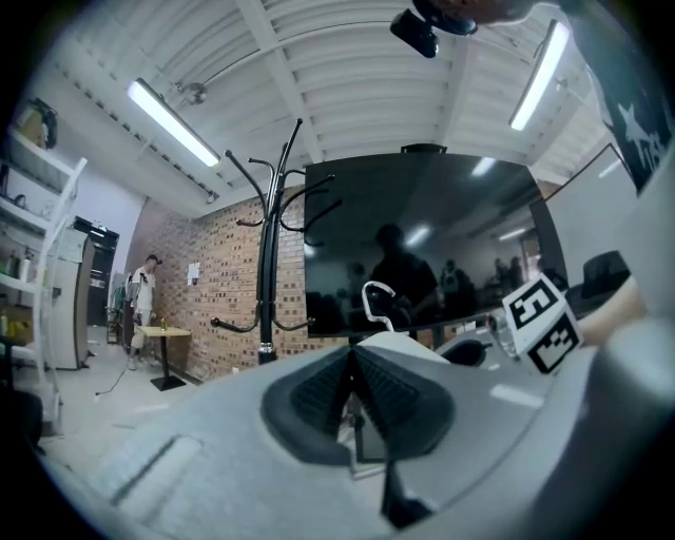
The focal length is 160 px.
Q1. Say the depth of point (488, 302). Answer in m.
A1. 0.39 m

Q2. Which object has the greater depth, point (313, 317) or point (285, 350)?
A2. point (285, 350)

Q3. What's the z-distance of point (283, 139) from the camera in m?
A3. 1.40 m

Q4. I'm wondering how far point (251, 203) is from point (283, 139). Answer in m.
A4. 0.83 m

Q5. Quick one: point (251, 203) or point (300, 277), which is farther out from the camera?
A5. point (251, 203)

